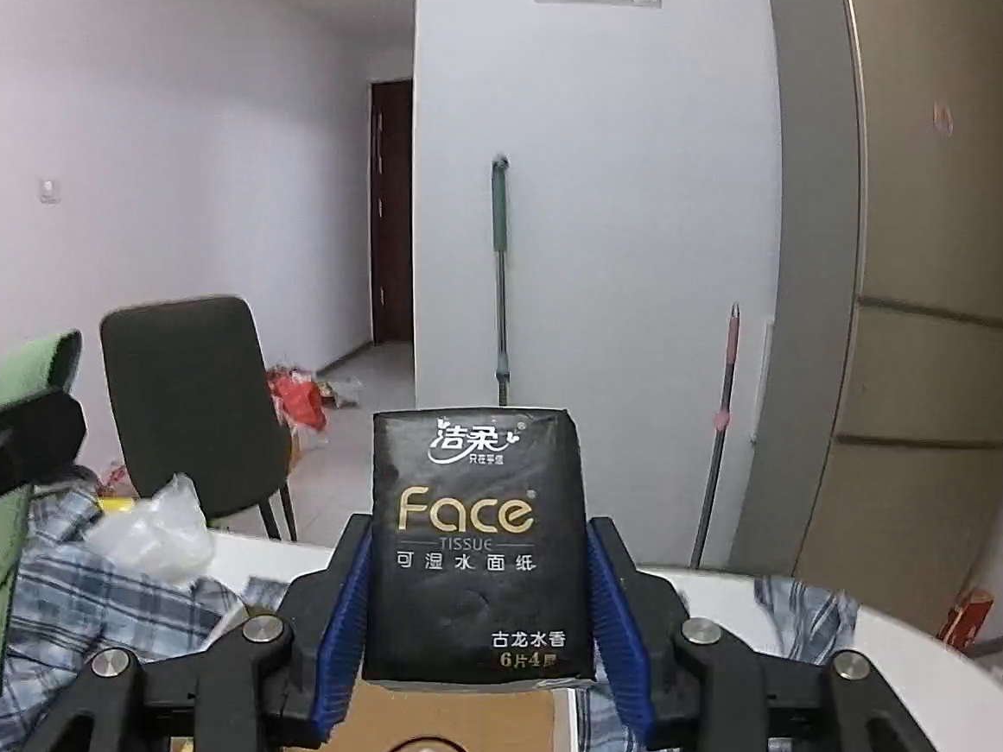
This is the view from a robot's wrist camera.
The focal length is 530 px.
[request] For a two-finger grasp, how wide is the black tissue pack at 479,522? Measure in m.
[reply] Best guess: 0.045 metres.
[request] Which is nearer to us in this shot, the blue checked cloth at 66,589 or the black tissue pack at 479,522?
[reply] The black tissue pack sits closer.
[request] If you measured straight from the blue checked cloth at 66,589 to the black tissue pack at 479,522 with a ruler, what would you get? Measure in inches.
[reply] They're about 15.6 inches apart.
